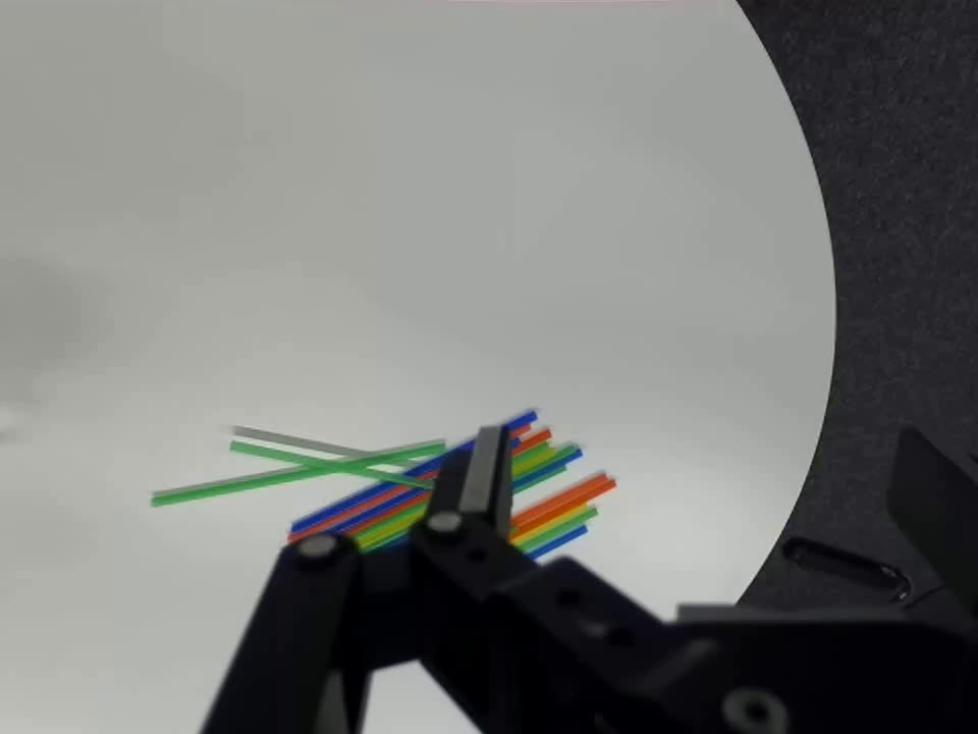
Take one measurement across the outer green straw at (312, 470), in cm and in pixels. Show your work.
Real span ≈ 25.0 cm
Opposite edges: (150, 500), (444, 447)
Span in the image = sqrt((444 - 150)^2 + (500 - 447)^2) = 299 px
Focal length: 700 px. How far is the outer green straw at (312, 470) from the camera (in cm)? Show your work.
Distance = focal length * real span / span in the image = 700 * 25.0 / 299 = 58.5 cm
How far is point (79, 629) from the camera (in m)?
0.640
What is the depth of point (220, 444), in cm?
58.3
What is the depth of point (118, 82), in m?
0.439
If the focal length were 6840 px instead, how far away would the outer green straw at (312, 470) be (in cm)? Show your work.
Distance = focal length * real span / span in the image = 6840 * 25.0 / 299 = 571.9 cm
